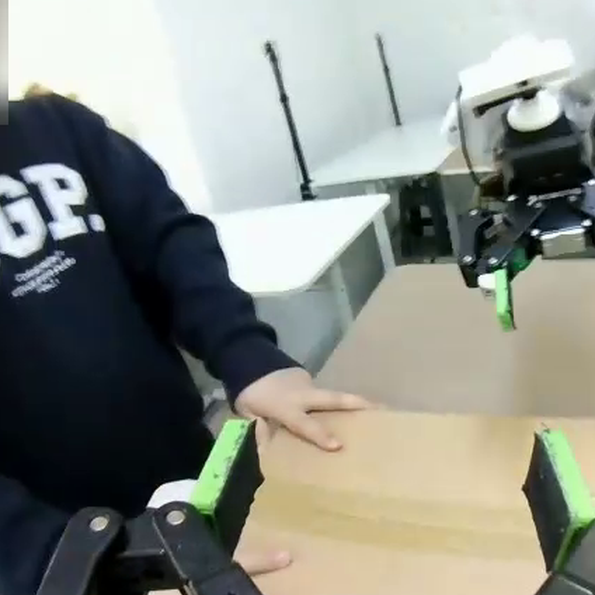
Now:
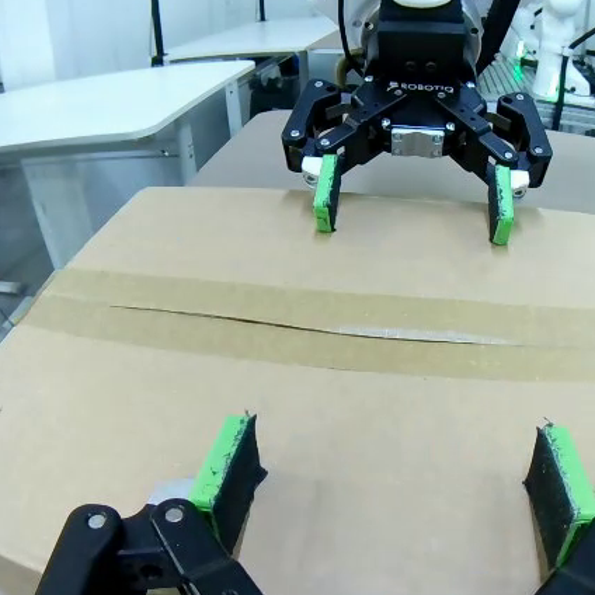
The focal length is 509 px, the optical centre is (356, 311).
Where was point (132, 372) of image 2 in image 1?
[294, 551]
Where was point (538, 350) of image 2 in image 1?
[499, 549]
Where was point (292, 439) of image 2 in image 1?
[365, 591]
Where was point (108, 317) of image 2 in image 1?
[281, 516]
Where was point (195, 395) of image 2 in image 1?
[324, 565]
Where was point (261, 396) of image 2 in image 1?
[355, 568]
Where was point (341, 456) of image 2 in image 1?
out of view
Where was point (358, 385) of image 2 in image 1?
[400, 566]
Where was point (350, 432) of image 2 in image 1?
[391, 590]
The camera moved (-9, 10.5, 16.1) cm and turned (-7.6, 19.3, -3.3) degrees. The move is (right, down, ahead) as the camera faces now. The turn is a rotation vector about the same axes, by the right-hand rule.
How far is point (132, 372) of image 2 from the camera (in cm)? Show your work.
Match in image 1: (294, 551)
Lens distortion: too large to triangulate
Depth ≈ 17.4 cm
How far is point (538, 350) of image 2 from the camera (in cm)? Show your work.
Match in image 1: (499, 549)
Lens distortion: too large to triangulate
Depth ≈ 18.1 cm
